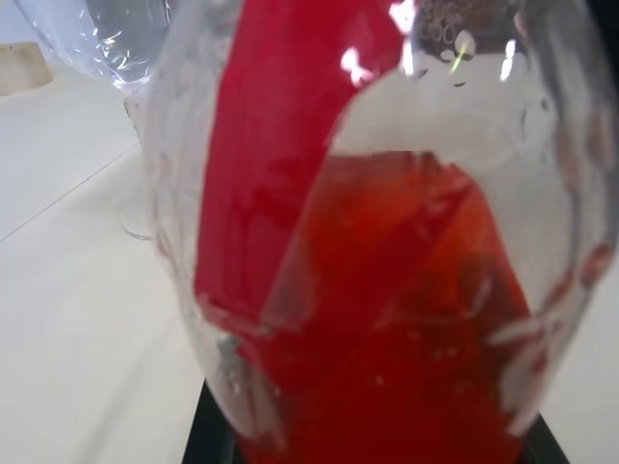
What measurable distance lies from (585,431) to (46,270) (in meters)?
0.279

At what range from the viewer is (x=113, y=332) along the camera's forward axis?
186mm

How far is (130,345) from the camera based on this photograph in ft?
0.586

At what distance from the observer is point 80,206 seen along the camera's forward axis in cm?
29.0

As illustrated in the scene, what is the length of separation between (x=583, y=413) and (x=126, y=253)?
0.788 feet

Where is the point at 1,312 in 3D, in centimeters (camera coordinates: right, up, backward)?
(-16.7, -4.3, -20.4)

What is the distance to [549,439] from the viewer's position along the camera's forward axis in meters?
0.064

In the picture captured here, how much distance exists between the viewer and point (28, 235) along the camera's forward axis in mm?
263

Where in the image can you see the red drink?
(388, 320)

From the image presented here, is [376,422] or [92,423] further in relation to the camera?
[92,423]

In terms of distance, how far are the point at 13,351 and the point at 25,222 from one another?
132 millimetres

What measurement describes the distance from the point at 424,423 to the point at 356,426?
1.2 centimetres

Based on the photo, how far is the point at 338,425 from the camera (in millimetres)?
64

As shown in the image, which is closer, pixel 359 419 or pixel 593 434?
pixel 359 419

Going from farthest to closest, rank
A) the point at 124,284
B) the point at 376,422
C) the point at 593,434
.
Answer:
the point at 124,284
the point at 593,434
the point at 376,422

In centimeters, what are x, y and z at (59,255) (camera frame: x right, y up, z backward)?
(-16.0, -1.4, -24.1)

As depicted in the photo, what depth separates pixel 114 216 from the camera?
274 mm

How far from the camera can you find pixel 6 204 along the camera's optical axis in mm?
300
